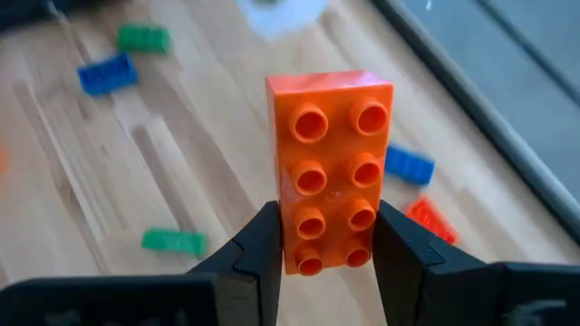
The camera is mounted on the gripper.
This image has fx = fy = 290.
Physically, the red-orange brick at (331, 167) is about 6.2 cm in length.
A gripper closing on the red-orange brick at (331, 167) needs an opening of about 3.0 cm.
